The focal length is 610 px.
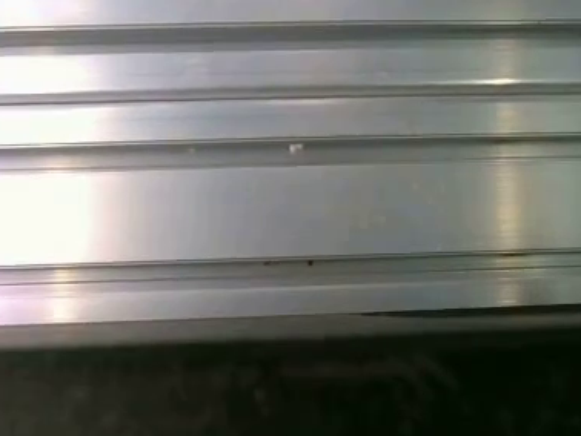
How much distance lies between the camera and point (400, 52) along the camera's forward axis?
21.5 centimetres

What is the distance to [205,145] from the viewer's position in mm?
213

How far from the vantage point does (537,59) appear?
8.45 inches

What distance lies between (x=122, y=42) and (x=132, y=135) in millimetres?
32

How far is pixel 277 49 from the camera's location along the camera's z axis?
0.704 ft

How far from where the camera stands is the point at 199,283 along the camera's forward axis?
211mm

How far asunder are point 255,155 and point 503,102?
0.292 ft

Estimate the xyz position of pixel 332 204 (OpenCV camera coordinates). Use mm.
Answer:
(15, -4, 212)

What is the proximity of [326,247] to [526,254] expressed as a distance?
71 mm

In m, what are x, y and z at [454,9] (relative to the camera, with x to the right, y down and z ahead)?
(0.057, -0.072, 0.214)

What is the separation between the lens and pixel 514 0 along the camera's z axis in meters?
0.215

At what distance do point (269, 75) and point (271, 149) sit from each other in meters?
0.025

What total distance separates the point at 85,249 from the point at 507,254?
0.146 metres

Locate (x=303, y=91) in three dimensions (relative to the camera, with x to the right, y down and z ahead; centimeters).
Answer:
(0.5, -4.3, 21.4)

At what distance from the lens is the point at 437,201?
21.2cm

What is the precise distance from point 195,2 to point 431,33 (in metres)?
0.082

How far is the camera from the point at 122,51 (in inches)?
8.44

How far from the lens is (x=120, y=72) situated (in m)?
0.213
